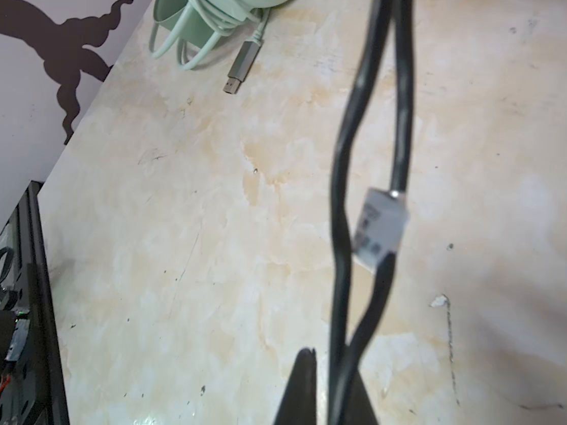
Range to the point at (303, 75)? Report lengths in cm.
23.3
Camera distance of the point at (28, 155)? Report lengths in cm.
60.8
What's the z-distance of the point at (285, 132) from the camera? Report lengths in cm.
22.9
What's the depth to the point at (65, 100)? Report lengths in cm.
59.6
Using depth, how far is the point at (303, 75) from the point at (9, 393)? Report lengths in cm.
37.5
